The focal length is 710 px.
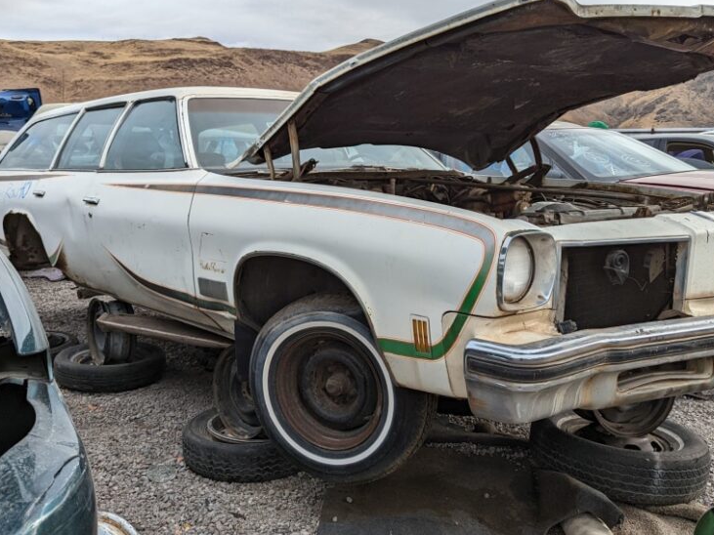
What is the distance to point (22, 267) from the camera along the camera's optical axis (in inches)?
198

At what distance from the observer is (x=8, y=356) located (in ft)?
5.95

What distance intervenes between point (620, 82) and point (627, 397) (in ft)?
5.04

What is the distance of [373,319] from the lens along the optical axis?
2.39 metres

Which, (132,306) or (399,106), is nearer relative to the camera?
(399,106)

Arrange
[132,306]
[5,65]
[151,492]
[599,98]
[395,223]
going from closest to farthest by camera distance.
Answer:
[395,223]
[151,492]
[599,98]
[132,306]
[5,65]

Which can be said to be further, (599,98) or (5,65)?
(5,65)

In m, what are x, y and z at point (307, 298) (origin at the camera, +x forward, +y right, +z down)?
(2.76, -0.19, 0.12)

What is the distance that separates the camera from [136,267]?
11.5 feet

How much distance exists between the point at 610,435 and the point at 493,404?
1065 mm

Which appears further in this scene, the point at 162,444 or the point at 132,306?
the point at 132,306

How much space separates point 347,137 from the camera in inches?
131

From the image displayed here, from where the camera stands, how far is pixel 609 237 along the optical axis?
2440 mm

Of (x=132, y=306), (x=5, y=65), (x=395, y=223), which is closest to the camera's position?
(x=395, y=223)

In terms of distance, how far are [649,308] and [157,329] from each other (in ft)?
7.66

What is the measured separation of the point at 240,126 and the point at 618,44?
6.51 feet

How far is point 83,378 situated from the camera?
3943mm

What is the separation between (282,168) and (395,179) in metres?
0.59

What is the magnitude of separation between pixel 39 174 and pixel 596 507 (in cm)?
379

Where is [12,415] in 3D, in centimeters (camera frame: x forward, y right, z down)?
(178, -86, 37)

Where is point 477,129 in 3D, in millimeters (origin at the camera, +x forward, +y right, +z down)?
(3597, 614, -706)

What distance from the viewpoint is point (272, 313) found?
2979 mm

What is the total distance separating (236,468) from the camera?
2870mm
